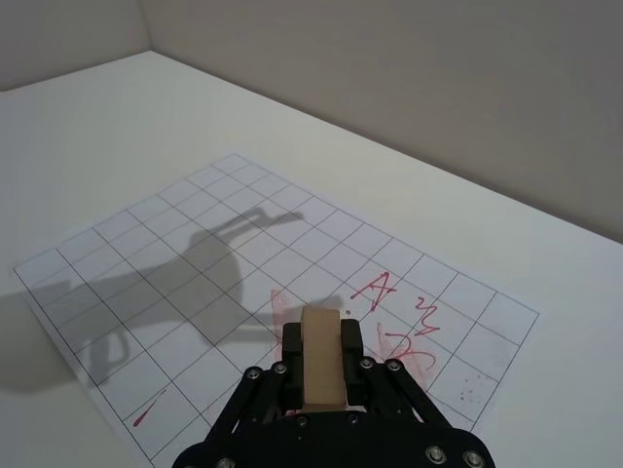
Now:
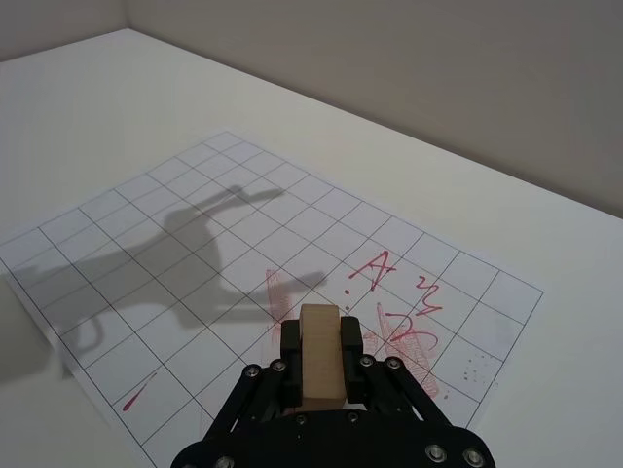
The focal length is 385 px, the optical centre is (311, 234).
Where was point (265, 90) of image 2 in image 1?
[271, 112]
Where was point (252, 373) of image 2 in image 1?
on the gripper
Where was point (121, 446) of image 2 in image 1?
[131, 460]
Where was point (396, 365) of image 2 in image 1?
on the gripper
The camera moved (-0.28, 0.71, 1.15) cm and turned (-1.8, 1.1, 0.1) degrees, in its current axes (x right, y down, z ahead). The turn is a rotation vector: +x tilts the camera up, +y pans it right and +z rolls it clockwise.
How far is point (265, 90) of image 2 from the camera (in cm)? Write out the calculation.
Same point in image 1: (271, 112)
Lens distortion: small
Corrected for the turn = (271, 112) rotated by (1.8, -1.1, -0.1) degrees = (263, 98)
Disparity in y = 98 - 90 = 8 px, too small to triangulate
Depth ≈ 45.3 cm
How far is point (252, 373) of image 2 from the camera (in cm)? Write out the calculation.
Same point in image 1: it moves with the camera, so can't triangulate
Depth ≈ 14.5 cm
